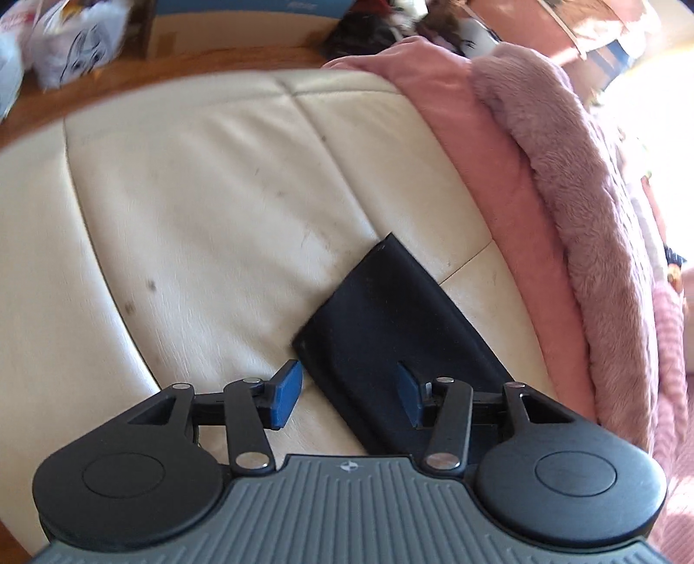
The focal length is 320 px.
(1) Could you estimate how far point (203, 525) is from the camera, in meters?
Solution: 0.04 metres
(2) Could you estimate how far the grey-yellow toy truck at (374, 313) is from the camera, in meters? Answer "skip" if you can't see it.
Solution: skip
(3) How far back from the lens is the cream leather cushion at (195, 195), in meters? Answer "skip" if you can't see it.
Solution: 0.17 metres
